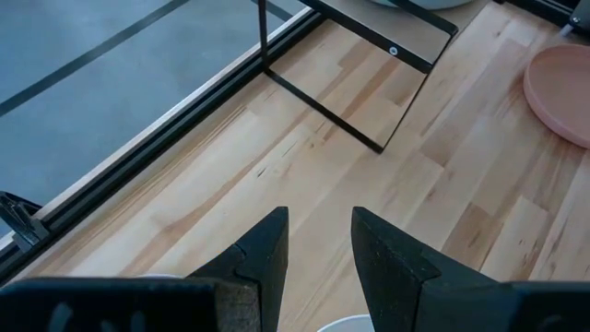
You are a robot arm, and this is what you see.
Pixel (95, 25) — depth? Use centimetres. 166.3 centimetres
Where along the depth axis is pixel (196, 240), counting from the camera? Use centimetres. 32.0 centimetres
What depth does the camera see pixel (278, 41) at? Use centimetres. 43.8 centimetres
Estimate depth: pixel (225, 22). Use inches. 67.6 inches
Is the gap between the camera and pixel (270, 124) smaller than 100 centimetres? yes
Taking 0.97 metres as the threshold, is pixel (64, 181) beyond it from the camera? yes
